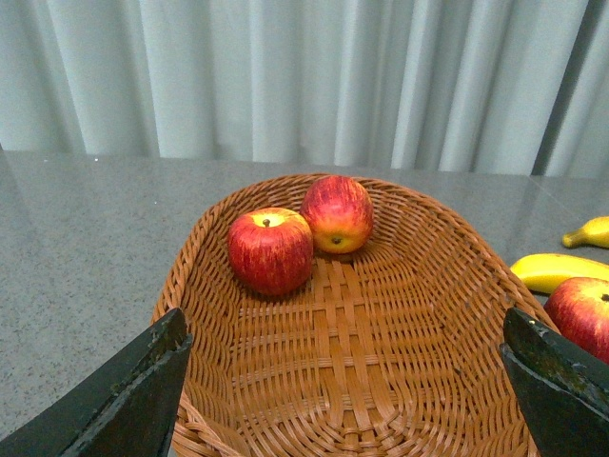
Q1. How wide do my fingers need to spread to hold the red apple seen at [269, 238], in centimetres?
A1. approx. 6.8 centimetres

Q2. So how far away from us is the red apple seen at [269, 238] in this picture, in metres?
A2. approx. 0.294 metres

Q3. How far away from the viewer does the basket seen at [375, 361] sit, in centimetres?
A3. approx. 26.9 centimetres

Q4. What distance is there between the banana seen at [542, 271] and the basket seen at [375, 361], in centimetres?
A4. approx. 19.6 centimetres

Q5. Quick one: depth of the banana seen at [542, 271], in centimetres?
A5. approx. 34.9 centimetres

